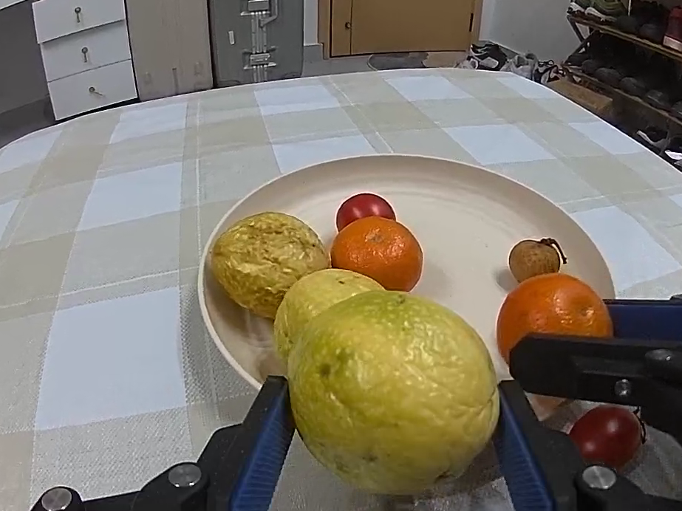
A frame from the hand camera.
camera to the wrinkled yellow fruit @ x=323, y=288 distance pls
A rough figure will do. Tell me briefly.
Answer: 15 centimeters or so.
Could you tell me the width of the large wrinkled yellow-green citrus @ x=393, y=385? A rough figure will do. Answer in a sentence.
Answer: That'd be about 5 centimeters.
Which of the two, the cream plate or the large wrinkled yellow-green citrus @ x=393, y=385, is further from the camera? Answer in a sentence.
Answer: The farther one is the cream plate.
